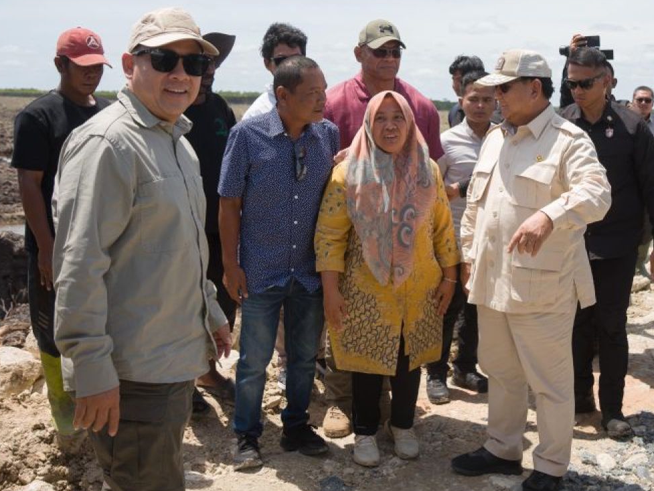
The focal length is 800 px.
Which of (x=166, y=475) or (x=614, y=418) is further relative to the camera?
(x=614, y=418)

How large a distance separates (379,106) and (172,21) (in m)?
1.55

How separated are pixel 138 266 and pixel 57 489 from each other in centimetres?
226

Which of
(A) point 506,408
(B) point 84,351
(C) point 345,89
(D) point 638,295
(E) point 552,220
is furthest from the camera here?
(D) point 638,295

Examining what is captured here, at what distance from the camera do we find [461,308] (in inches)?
211

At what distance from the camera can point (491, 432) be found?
4334mm

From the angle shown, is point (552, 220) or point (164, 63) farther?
point (552, 220)

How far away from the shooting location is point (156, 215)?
8.68 ft

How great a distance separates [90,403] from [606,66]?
3.59m

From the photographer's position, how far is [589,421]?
5104mm

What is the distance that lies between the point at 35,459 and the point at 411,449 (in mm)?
2086

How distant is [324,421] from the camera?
491 centimetres

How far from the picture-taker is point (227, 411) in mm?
5059

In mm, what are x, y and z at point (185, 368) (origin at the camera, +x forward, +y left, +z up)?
(2781, 493, -425)

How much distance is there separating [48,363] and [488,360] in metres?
2.34

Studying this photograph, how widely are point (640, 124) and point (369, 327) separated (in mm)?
2026

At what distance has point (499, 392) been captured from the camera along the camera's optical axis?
430 centimetres

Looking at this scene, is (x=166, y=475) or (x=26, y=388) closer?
(x=166, y=475)

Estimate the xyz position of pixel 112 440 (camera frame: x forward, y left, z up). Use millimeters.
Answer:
(2723, 728, -662)

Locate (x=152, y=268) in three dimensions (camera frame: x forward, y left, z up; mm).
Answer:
(2667, 583, -76)

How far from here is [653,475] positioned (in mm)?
4323

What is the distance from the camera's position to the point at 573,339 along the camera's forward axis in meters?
5.16

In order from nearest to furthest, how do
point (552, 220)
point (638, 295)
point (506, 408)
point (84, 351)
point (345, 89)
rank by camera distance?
point (84, 351) → point (552, 220) → point (506, 408) → point (345, 89) → point (638, 295)
